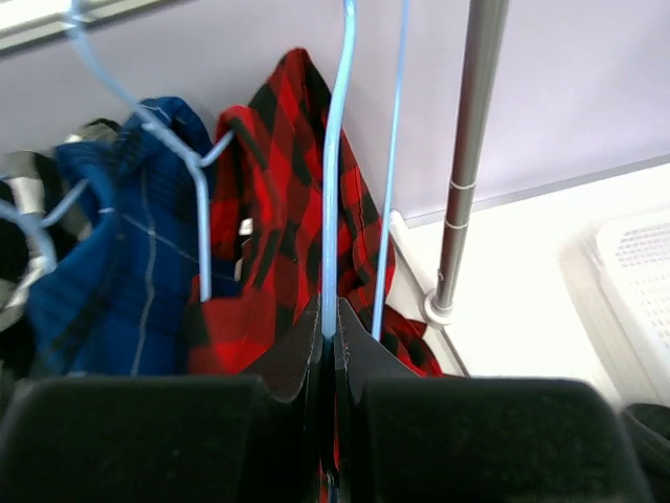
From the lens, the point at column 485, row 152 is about 61.2 cm away.
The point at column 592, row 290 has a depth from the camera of 60.2 cm.
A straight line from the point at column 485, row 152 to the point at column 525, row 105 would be 8.7 cm long.
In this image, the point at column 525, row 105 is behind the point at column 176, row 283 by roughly 20.9 cm.
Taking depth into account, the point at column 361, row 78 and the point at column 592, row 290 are 45.6 cm apart.
